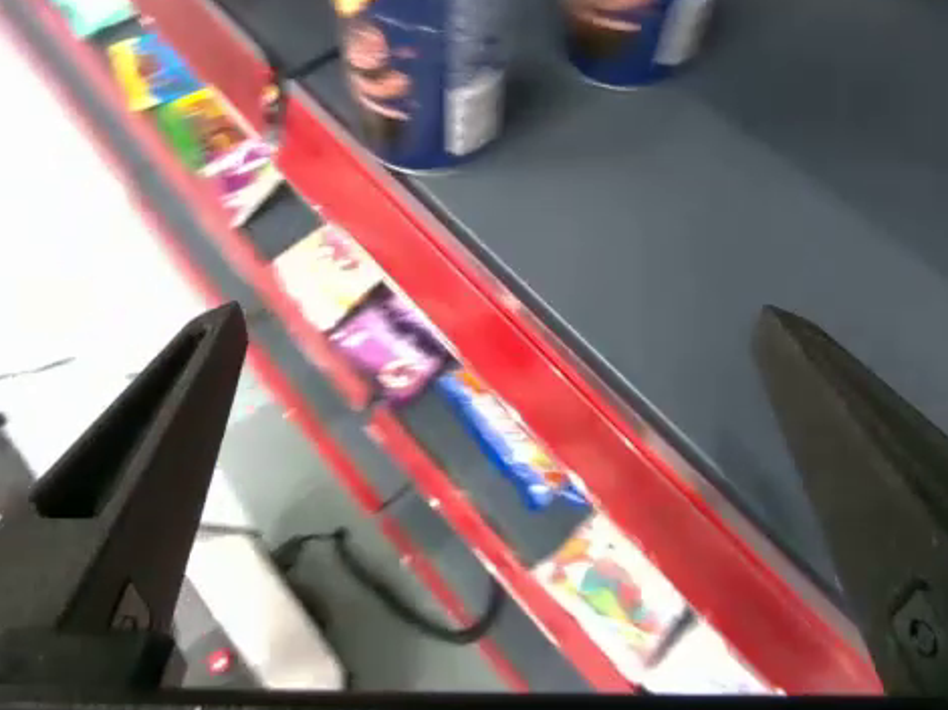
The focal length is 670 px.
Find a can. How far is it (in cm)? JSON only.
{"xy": [422, 45], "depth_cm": 22.0}
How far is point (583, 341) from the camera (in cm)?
25.7
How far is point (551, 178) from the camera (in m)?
0.294
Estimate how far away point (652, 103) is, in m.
0.314
